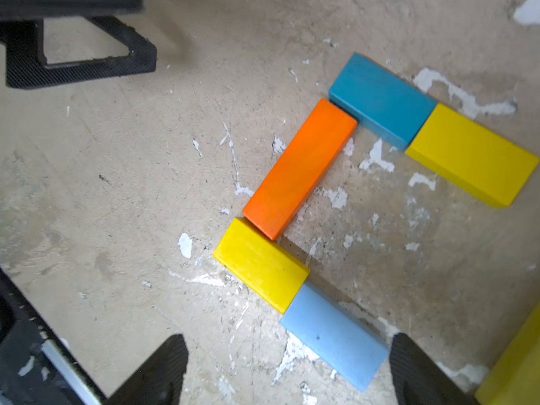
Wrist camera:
Q1. What's the grasp width for the light-blue rectangular matte block? No need to be exact. Write numbers in words.
A1. Three centimetres.

Q2. If I'm looking through this camera, how far away is the light-blue rectangular matte block? No need to be exact. Write numbers in words.
A2. Sixteen centimetres.

